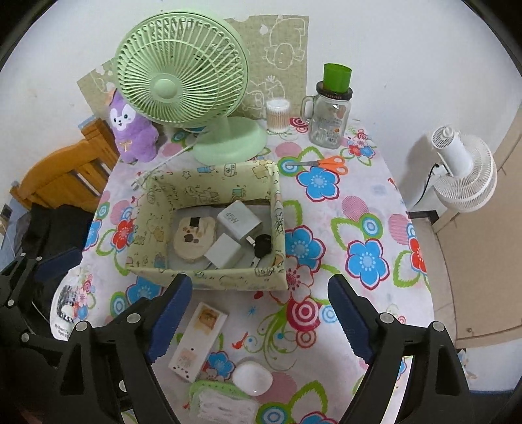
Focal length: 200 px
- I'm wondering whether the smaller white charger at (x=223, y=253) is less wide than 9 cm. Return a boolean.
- true
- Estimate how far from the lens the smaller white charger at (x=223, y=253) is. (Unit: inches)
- 11.0 in, roughly.
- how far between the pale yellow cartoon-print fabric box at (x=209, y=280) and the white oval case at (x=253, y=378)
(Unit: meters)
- Roughly 0.148 m in a straight line.
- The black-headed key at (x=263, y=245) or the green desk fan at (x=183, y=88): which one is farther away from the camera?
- The black-headed key is farther.
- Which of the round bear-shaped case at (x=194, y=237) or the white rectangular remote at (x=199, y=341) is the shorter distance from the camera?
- The white rectangular remote is closer.
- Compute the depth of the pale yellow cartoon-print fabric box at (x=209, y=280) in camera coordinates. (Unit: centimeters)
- 21.2 cm, roughly.
